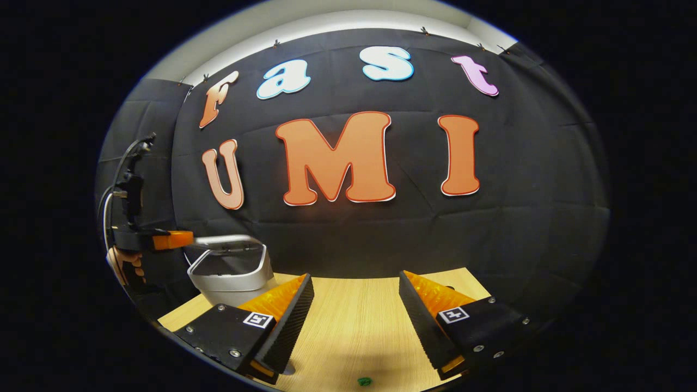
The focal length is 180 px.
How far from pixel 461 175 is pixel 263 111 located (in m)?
0.702

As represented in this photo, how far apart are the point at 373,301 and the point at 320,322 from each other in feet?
0.621

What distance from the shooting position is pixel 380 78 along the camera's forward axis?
0.411m

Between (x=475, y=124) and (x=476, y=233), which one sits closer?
(x=475, y=124)

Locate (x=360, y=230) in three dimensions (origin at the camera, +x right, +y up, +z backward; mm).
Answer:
(35, -105, -551)

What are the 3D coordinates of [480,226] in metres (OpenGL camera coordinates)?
(0.469, -0.102, -0.493)

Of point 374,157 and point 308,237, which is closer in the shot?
point 374,157

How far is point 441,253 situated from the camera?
0.544m

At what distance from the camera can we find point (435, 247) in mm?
540

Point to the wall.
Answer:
[517, 218]

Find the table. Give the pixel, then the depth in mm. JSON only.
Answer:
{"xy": [354, 321], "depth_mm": 397}

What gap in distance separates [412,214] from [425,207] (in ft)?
0.149

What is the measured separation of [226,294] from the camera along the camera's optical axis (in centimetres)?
27.5

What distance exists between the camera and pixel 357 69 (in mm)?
412

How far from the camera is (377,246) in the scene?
1.849 feet

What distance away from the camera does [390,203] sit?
1.671ft

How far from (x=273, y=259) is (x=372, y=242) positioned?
0.427 m

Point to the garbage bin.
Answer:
(231, 275)

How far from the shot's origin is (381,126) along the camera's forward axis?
0.442 metres
